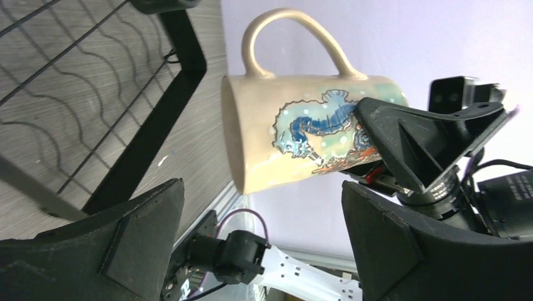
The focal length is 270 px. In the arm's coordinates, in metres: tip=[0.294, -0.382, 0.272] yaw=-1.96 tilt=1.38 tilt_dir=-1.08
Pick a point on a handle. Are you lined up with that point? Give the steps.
Handle: pixel (322, 37)
Spot straight below the gripper: (24, 174)
Error right in the picture: about 0.065 m
Error up in the picture: about 0.103 m
Picture right, in the arm's axes = (cos(yaw), sin(yaw)) = (cos(-1.96), sin(-1.96)) = (-0.379, -0.925)
Picture up, in the arm's axes = (-sin(yaw), cos(yaw)) = (0.925, -0.379)
Move = error right * picture right + error up * picture up = 0.065 * (-0.379, -0.925) + 0.103 * (0.925, -0.379) = (0.071, -0.099) m
Goal = tip + move = (0.294, -0.382) + (0.071, -0.099) = (0.365, -0.481) m
Distance to move = sqrt(0.071^2 + (-0.099)^2) = 0.122 m
Lined up (within 0.02 m)? 0.122 >= 0.02, so no
